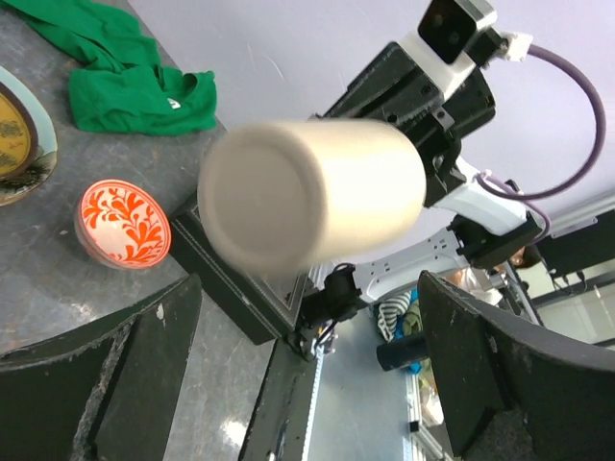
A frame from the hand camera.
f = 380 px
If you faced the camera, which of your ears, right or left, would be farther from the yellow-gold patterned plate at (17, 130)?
Left.
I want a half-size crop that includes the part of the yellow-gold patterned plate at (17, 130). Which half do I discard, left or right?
Right.
